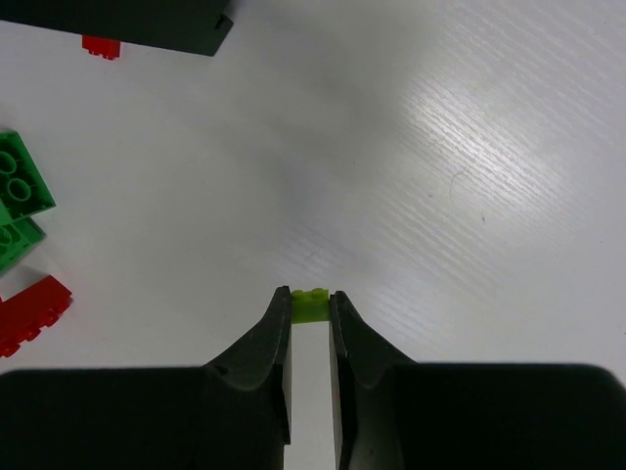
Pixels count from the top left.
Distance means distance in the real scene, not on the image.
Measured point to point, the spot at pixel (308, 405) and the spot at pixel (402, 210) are 6.2 inches apart.
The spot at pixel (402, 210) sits 8.2 inches from the camera.
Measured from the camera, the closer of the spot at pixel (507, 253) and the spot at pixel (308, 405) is the spot at pixel (507, 253).
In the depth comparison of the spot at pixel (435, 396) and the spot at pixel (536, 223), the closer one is the spot at pixel (435, 396).
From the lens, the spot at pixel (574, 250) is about 8.1 inches away.
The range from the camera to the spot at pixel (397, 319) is 9.3 inches.
